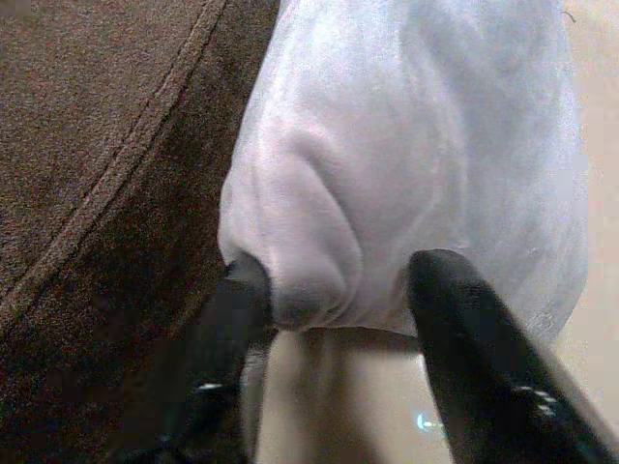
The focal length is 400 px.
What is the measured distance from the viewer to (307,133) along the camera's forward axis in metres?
0.09

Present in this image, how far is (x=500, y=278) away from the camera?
0.14 m

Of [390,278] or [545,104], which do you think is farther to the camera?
[545,104]

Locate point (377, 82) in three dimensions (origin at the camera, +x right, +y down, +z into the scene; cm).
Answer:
(1.6, -3.6, 9.4)

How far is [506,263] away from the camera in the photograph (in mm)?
136

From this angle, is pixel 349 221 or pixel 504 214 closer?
pixel 349 221

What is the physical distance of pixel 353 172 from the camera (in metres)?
0.09

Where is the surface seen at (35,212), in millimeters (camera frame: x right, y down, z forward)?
(-82, -6, 117)

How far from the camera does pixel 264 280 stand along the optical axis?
8.4 centimetres

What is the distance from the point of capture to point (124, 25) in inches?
5.44

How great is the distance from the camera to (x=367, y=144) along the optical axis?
0.300 ft

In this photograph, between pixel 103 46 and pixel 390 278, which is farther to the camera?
pixel 103 46

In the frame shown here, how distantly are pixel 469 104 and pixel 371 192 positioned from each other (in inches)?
1.79

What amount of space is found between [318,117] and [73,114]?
8.8 cm

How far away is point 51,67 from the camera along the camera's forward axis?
0.13 metres

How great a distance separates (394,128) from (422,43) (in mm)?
27

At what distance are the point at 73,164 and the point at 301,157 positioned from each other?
8.1 centimetres

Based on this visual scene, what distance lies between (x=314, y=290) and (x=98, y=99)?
100 mm

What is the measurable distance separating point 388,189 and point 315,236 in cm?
2.2

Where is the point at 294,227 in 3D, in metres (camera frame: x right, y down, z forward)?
(-0.004, -0.001, 0.087)

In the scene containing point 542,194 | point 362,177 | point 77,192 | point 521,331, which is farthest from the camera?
point 542,194

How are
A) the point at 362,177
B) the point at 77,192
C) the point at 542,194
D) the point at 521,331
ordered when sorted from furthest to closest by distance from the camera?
the point at 542,194, the point at 77,192, the point at 362,177, the point at 521,331

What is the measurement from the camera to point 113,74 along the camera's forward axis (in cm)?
13.1
